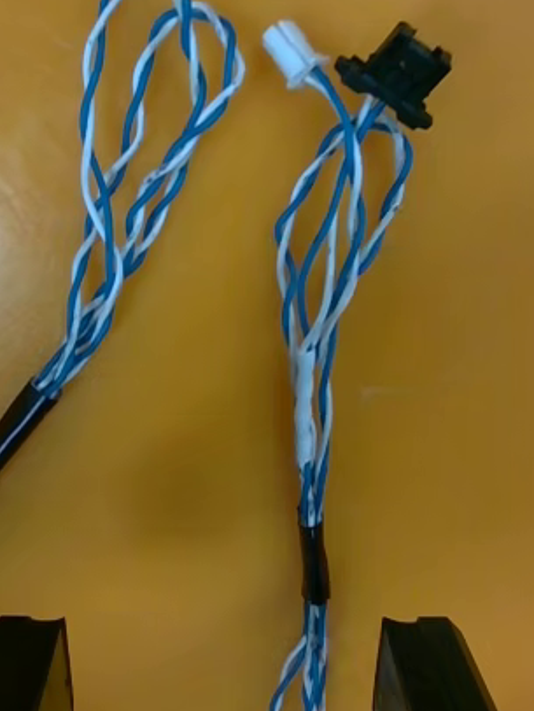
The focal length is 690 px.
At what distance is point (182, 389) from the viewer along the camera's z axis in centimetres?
11.8

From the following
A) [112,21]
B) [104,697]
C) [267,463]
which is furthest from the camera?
[104,697]

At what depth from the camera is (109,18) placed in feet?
0.30

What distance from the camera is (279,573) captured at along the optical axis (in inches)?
5.27

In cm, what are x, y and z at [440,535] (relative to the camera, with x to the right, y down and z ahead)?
(3.2, 3.3, 13.2)

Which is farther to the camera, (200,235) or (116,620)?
(116,620)

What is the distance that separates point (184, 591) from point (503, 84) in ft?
0.34

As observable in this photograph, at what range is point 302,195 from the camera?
105 mm

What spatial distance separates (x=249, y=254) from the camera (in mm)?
109

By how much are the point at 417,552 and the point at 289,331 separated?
0.05m

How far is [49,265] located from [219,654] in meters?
0.09

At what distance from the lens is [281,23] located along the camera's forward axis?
3.64 inches

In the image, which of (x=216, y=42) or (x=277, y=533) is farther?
(x=277, y=533)

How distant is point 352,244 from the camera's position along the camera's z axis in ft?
0.34

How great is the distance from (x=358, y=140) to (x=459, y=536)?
76 millimetres

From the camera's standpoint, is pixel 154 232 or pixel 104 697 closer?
pixel 154 232

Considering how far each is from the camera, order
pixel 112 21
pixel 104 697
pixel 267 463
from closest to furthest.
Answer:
1. pixel 112 21
2. pixel 267 463
3. pixel 104 697

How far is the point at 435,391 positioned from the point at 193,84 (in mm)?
64

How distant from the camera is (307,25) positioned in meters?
0.10

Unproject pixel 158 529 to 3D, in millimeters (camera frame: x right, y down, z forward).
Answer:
(-20, 32, 129)

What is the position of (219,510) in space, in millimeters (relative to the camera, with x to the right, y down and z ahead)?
(-9, 28, 128)

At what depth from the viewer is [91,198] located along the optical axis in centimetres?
10.1
